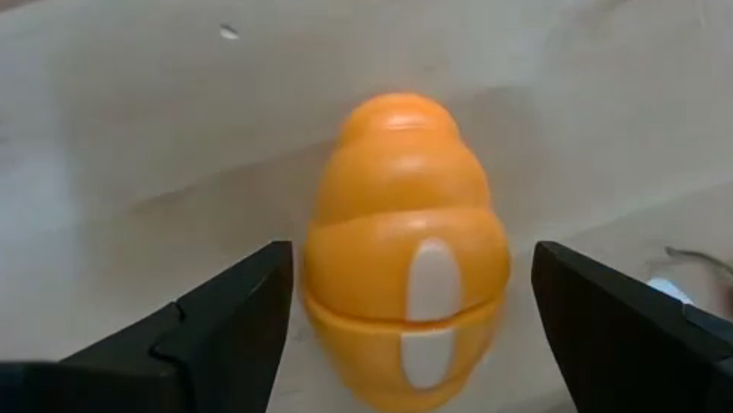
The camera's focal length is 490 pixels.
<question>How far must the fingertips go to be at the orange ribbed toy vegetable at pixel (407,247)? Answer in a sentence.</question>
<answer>Distance from the claw tips to the orange ribbed toy vegetable at pixel (407,247) is estimated at 24 millimeters.</answer>
